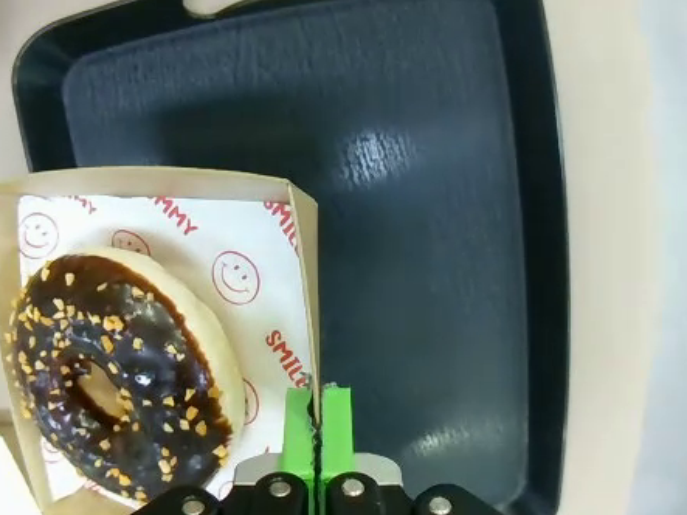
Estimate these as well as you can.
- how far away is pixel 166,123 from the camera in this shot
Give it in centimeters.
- 29.5 cm.
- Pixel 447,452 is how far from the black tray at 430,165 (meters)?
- My estimate is 0.195 m.
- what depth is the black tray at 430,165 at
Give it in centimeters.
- 31.3 cm.
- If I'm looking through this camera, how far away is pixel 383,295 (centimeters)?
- Around 33.2 cm.
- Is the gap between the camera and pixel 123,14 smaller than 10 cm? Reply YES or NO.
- NO.
